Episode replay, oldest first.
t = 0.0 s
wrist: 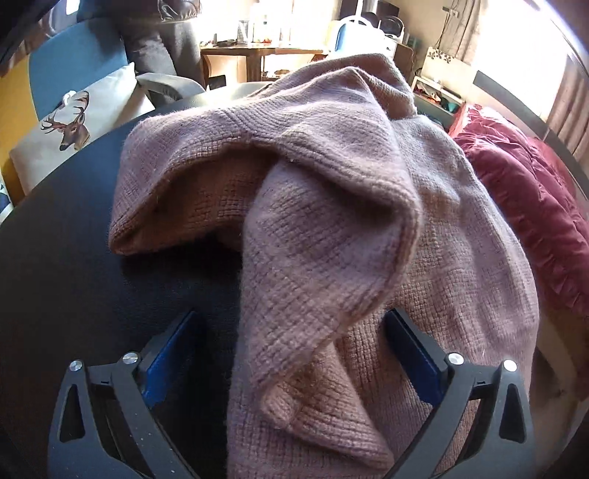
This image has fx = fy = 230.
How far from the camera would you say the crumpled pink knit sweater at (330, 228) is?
0.082 m
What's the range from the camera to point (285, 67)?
0.815 m
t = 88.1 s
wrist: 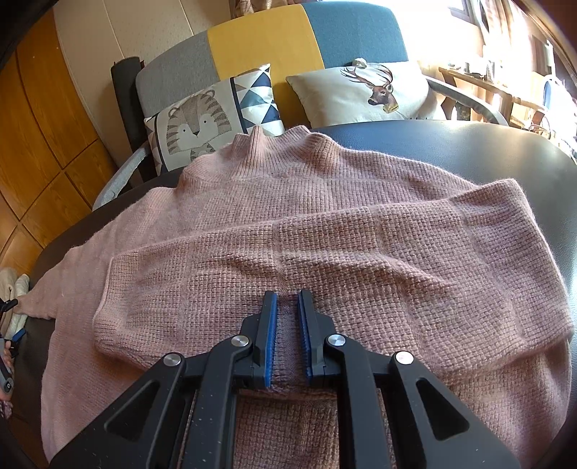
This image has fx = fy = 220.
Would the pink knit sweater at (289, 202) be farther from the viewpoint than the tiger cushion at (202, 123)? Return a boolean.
False
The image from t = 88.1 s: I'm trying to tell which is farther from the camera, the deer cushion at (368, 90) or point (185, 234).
The deer cushion at (368, 90)
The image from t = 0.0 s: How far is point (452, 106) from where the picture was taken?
1.425 m
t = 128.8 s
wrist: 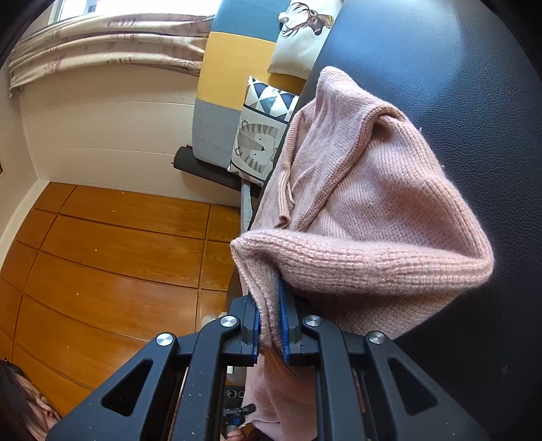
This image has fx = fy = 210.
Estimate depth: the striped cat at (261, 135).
0.829 m
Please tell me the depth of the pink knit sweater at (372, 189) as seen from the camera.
0.103 m
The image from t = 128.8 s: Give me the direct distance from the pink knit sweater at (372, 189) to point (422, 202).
0.030 m
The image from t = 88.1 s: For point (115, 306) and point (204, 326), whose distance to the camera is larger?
Point (115, 306)
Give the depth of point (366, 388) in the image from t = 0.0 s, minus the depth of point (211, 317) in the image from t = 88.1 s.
-0.029 m
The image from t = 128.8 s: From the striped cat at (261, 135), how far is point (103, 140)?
1.222 m
